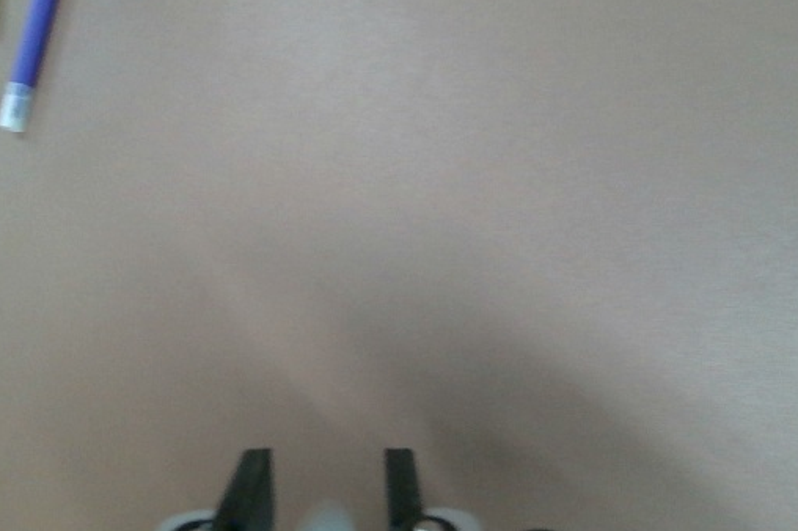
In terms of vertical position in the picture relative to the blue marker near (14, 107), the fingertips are further down.
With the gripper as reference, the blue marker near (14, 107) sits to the left.
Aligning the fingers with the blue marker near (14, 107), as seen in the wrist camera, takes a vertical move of 14.1 centimeters up.
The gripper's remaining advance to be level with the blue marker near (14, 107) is 31.8 centimeters.
